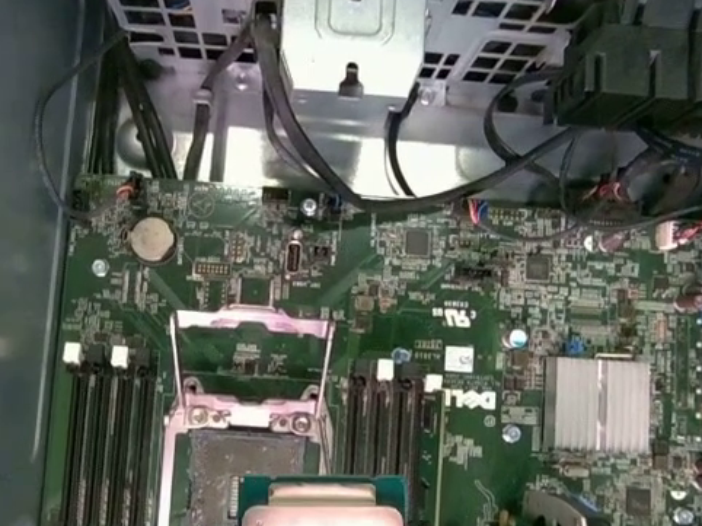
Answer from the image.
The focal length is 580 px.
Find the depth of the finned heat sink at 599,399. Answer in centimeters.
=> Depth: 25.7 centimeters.
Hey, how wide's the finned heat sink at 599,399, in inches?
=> Looks like 1.8 inches.
